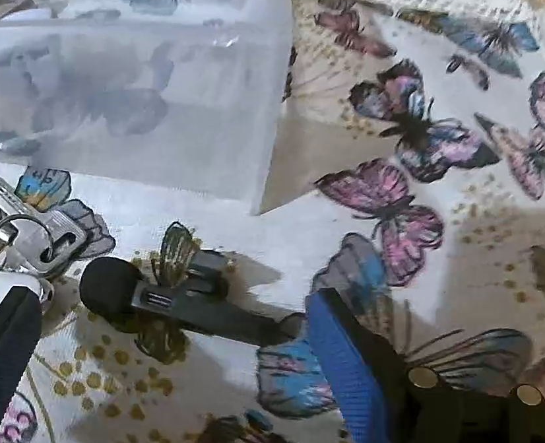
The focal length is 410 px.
How far into the scene is the black microphone at (156, 298), counting from the camera? (Unit: millimeters) -> 117 millimeters.
Does pixel (335, 298) appear closer to the camera than pixel (441, 309) in this picture? Reply YES or NO. -> YES.
Is it pixel (200, 205) or pixel (439, 107) that's farther from the camera? -> Pixel (439, 107).
Camera distance of pixel (284, 432)? (Unit: millimeters) -> 111 millimeters.
Given pixel (228, 76) and pixel (280, 317), return the one farther from the camera. -> Pixel (280, 317).
How far are pixel (228, 76) and pixel (200, 205) from each other? (Unit: millimeters) -> 60 millimeters.
How far is pixel (284, 432) from the black microphone at (156, 298)? (Unit: millimeters) -> 57 millimeters.
